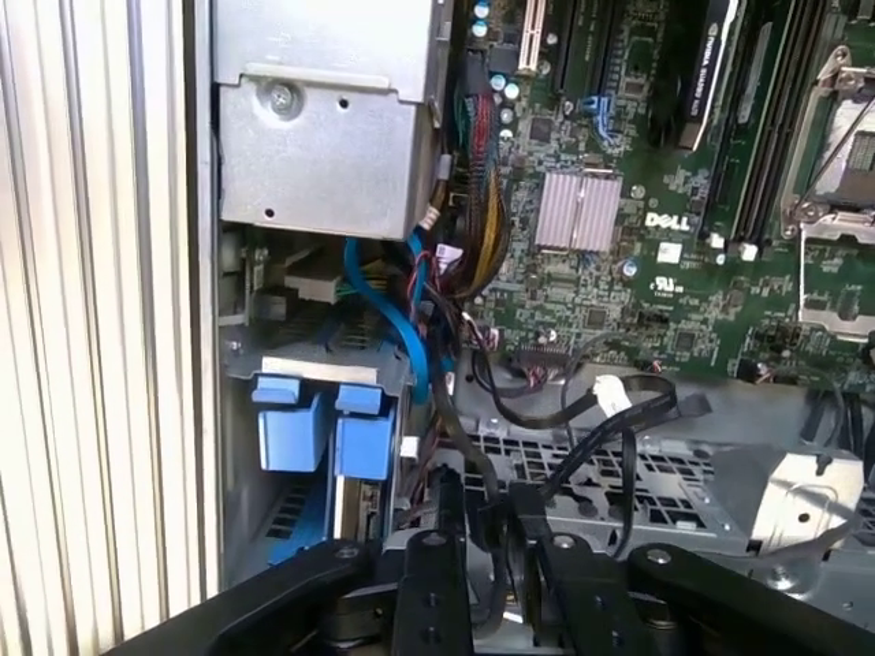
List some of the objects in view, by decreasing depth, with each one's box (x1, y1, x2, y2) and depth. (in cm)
- black cable: [845, 394, 865, 459]; 34.7 cm
- black cable: [470, 348, 547, 399]; 34.6 cm
- green motherboard: [472, 0, 875, 391]; 32.1 cm
- white plastic part: [740, 243, 759, 262]; 30.0 cm
- black cable: [612, 429, 637, 559]; 29.4 cm
- black RAM module: [731, 0, 830, 247]; 27.2 cm
- blue cable: [343, 234, 429, 403]; 24.7 cm
- black cable: [429, 359, 500, 503]; 24.2 cm
- white plastic part: [593, 374, 632, 418]; 24.1 cm
- black cable: [472, 329, 678, 439]; 20.5 cm
- silver metal power supply: [215, 0, 453, 239]; 16.9 cm

